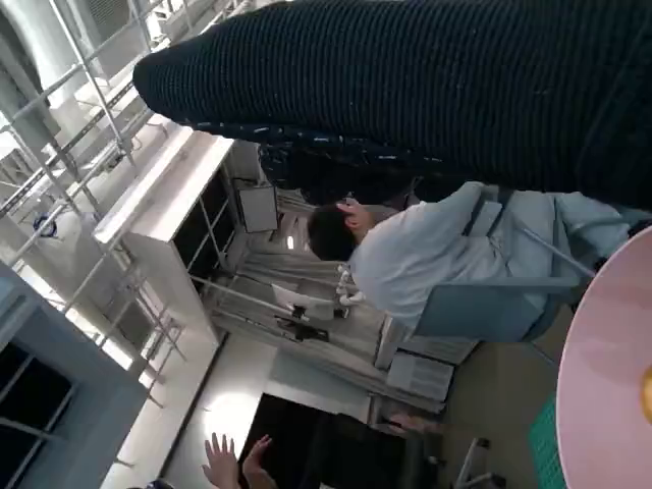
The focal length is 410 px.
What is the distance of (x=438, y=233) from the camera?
1.223 metres

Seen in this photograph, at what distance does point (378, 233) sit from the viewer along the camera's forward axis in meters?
1.283

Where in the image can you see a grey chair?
(479,311)

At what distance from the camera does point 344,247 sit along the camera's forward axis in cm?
138.1

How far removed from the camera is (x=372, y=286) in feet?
4.334

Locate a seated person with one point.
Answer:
[428,255]
